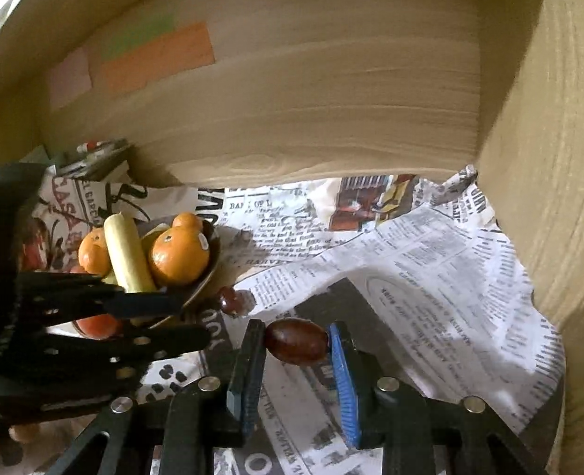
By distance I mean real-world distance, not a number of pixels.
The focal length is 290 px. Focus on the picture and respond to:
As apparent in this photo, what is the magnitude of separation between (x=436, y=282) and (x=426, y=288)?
0.01 m

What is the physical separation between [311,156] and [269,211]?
9.3 cm

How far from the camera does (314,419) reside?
0.494ft

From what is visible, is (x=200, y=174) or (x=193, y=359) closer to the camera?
(x=193, y=359)

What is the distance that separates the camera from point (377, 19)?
237 mm

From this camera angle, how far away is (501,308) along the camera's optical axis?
0.20m

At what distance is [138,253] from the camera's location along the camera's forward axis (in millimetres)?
237

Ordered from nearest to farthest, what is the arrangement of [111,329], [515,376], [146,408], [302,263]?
1. [146,408]
2. [515,376]
3. [111,329]
4. [302,263]

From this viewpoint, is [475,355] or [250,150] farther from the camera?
[250,150]

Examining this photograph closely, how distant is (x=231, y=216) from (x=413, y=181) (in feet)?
0.82

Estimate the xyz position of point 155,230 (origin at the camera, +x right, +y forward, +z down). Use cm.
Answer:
(-15.1, 29.4, -0.9)

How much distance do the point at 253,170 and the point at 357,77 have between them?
18.9 cm

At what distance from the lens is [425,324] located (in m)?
0.20

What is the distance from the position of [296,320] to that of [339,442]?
0.09 meters

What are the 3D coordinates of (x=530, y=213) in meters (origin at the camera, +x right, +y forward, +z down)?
(0.185, 0.167, -0.023)

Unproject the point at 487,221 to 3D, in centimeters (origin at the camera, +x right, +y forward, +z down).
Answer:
(20.6, 25.4, -2.0)

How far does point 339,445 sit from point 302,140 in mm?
327

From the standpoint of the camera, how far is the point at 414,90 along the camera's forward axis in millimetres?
276

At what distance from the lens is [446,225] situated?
0.31 metres

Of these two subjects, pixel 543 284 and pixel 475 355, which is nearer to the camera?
pixel 543 284

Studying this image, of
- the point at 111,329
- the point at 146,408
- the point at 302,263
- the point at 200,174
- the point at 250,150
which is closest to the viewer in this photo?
the point at 146,408

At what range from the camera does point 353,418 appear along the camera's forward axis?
0.215 feet

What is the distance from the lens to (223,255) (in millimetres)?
314
